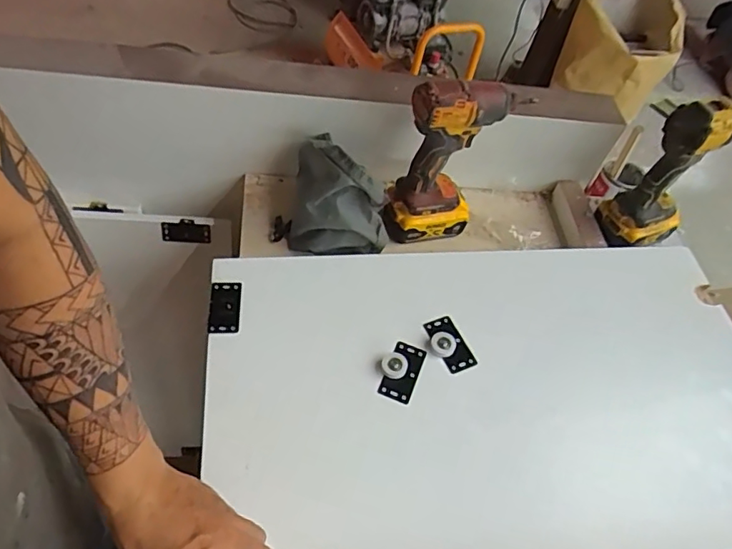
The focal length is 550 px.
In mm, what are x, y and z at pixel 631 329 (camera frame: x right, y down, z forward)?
(345, 71, 716)

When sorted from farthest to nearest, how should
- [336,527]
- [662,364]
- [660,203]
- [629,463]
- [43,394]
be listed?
[660,203], [662,364], [629,463], [336,527], [43,394]

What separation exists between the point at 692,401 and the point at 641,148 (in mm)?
1814

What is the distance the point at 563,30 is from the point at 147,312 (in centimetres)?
215.7

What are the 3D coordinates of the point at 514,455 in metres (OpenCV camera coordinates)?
(0.162, 0.199, 0.602)

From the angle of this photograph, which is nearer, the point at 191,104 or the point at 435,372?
the point at 435,372

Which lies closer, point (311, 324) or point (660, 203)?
point (311, 324)

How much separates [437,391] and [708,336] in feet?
1.25

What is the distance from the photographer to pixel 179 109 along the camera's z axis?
0.75m

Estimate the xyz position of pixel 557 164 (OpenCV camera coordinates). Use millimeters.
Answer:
(318, -183, 910)

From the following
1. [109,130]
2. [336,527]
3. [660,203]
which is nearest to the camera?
[336,527]

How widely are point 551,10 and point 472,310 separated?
209.2cm

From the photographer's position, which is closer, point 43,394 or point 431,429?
point 43,394

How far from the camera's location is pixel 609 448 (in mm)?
620

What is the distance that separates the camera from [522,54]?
8.409ft

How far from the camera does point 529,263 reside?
772mm

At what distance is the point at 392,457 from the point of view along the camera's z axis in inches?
23.28

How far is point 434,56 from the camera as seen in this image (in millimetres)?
1906

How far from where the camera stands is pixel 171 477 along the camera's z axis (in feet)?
1.53

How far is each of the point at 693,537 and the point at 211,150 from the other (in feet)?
2.50

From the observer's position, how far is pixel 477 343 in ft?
2.22

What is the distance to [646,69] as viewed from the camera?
200.7cm

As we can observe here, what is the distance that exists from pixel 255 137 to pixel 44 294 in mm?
482
